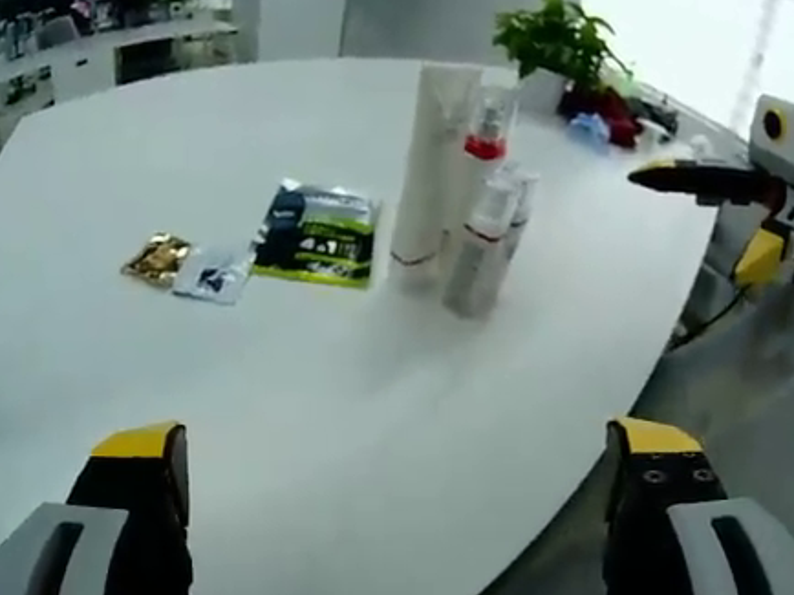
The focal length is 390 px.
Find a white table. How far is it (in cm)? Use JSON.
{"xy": [311, 400], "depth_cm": 24.2}
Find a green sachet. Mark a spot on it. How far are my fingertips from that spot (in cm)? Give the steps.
Where the fingertips would meet: at (376, 412), depth ≈ 12.4 cm
Green sachet: at (308, 235), depth ≈ 37.4 cm
Forward = object depth − fingertip depth = 37.4 − 12.4 = 25.0 cm
Right of the fingertips ≈ -7.2 cm
Down from the fingertips ≈ -7.8 cm
Distance = √(forward² + right² + down²) = √(25.0² + (-7.2)² + (-7.8)²) = 27.2 cm
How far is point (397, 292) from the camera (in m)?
0.335
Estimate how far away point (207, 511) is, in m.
0.169
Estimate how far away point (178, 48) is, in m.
2.669
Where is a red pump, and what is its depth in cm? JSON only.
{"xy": [478, 160], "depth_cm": 29.2}
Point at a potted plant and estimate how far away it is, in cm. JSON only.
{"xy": [555, 35], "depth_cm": 87.2}
